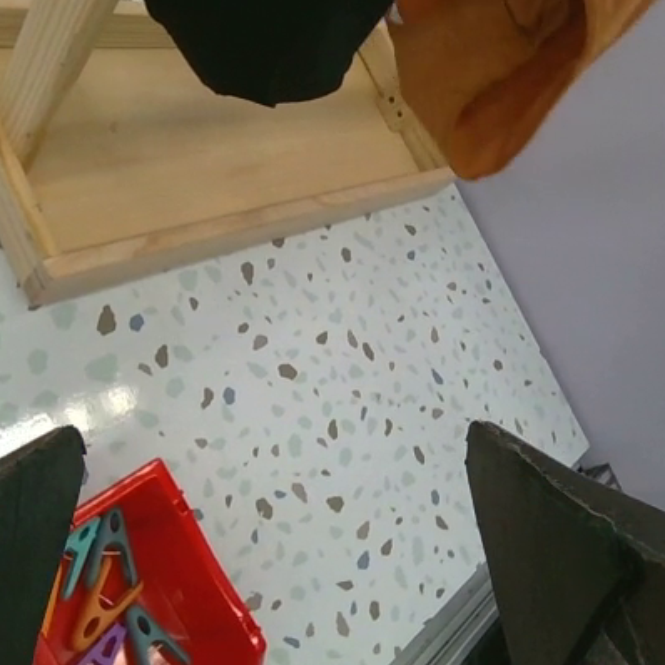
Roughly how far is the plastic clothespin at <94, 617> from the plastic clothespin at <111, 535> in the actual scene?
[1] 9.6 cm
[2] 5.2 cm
[2] 5.2 cm
